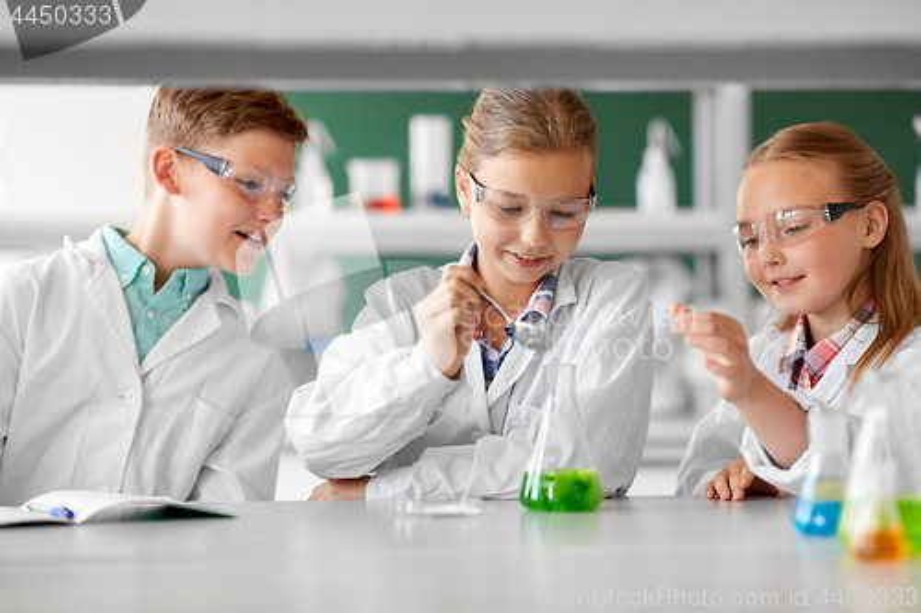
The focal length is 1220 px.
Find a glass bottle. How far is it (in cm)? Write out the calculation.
Position in the image: (560, 451)
Endpoints: (559, 365), (562, 510)
Span in the image = √((562 − 559)² + (510 − 365)²) = 145 px
Actual span ≈ 15.9 cm
Depth = focal length × actual span ÷ span in the image = 1220 × 15.9 ÷ 145 = 133.8 cm
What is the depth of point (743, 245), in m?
1.58
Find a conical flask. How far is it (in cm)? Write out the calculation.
Position in the image: (874, 494)
Endpoints: (874, 407), (874, 558)
Span in the image = 558 − 407 = 151 px
Actual span ≈ 13.5 cm
Depth = focal length × actual span ÷ span in the image = 1220 × 13.5 ÷ 151 = 109.1 cm
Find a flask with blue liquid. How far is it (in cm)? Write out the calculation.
Position in the image: (824, 474)
Endpoints: (816, 534), (831, 411)
Span in the image = √((831 − 816)² + (534 − 411)²) = 124 px
Actual span ≈ 11.8 cm
Depth = focal length × actual span ÷ span in the image = 1220 × 11.8 ÷ 124 = 116.1 cm
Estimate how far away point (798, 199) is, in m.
1.58
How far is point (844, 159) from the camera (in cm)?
153.4
